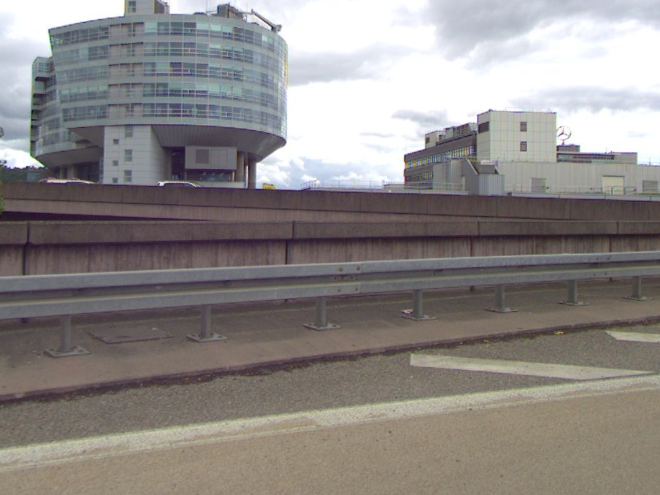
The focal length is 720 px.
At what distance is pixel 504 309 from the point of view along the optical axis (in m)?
8.76

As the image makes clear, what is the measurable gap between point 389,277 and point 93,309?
3.12 metres

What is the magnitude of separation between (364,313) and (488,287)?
1840mm

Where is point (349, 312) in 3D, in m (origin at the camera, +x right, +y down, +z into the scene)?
(0.18, 0.67, 7.97)

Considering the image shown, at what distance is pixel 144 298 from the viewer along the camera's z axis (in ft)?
18.9

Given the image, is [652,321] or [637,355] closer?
[637,355]

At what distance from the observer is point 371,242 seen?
911 centimetres

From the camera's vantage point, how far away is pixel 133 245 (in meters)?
7.07

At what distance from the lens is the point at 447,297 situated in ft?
31.1

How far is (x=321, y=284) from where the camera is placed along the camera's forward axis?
6.95 m

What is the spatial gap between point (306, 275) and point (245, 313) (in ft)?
3.60

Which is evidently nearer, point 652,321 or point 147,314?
point 147,314

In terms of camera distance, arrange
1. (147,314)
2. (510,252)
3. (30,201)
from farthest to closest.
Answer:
(30,201) → (510,252) → (147,314)

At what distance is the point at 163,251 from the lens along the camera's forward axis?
23.7 ft

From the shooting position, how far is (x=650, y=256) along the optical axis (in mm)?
10364

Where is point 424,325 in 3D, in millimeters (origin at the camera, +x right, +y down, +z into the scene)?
(919, 743, 7588)

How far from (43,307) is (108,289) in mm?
550

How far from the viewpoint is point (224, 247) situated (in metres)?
7.77

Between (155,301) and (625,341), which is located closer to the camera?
(155,301)

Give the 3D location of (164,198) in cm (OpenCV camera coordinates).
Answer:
(-832, -232, 3518)

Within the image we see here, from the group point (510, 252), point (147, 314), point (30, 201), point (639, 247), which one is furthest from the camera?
point (30, 201)

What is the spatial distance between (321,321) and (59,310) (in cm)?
278

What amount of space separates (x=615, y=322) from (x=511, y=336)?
5.81ft
